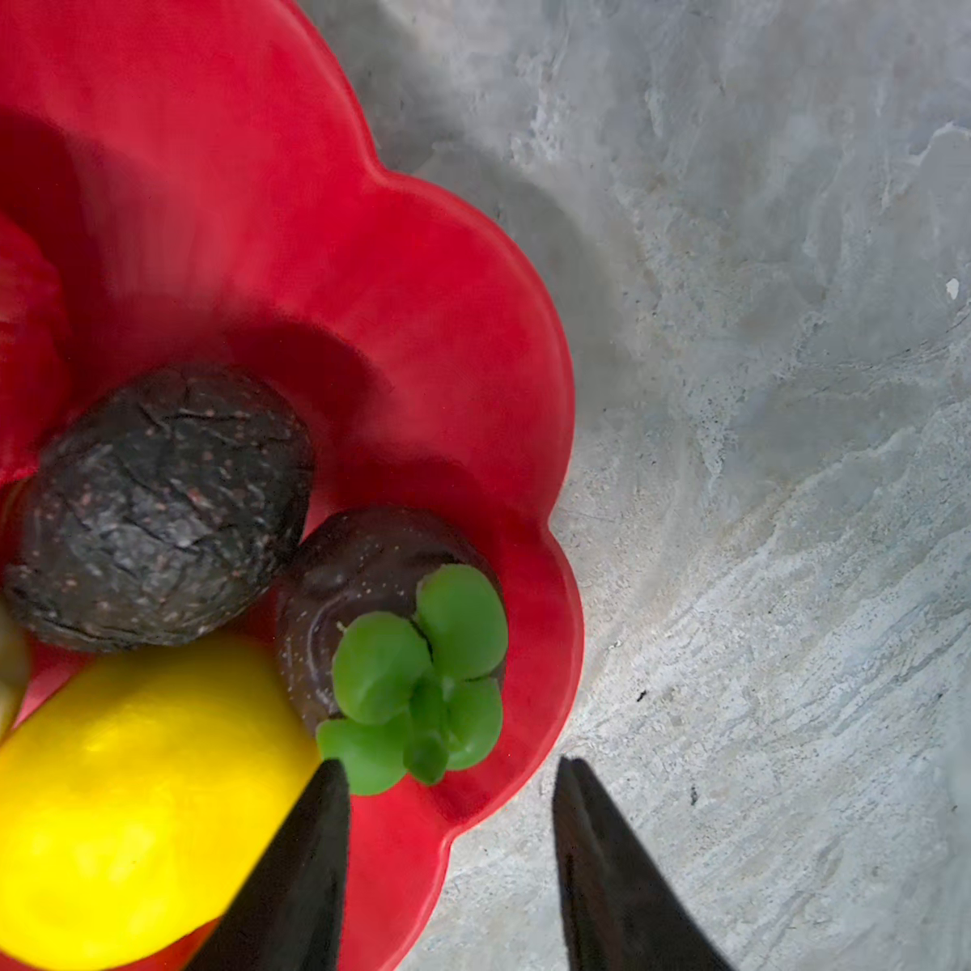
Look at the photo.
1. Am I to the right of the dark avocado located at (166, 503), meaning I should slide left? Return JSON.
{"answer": true}
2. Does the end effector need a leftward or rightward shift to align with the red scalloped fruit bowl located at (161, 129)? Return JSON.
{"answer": "left"}
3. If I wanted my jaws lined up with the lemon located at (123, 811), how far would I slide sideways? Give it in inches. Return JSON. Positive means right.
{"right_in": -2.6}
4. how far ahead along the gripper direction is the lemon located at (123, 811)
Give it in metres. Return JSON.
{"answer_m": 0.011}
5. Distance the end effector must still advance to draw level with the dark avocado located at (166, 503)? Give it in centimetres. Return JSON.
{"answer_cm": 3.4}
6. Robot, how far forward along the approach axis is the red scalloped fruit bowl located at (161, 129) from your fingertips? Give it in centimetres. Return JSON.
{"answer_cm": 7.8}
